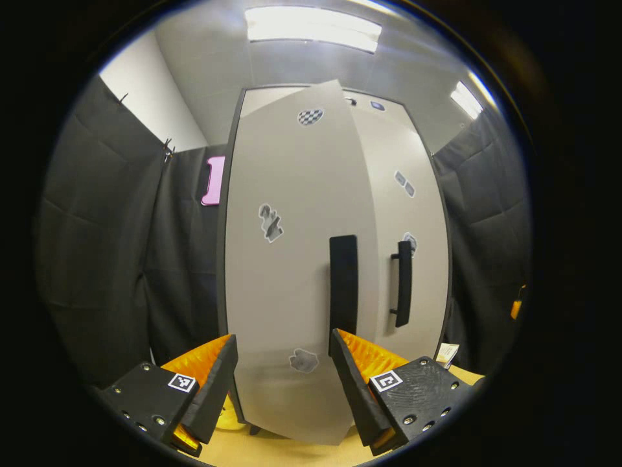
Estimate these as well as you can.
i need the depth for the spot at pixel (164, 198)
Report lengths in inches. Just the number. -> 39.5
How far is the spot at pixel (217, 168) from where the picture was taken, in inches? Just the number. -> 43.8
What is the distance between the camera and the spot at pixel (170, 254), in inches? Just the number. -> 37.6
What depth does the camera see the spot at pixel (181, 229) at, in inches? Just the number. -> 39.3
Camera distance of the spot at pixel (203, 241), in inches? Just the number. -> 39.8
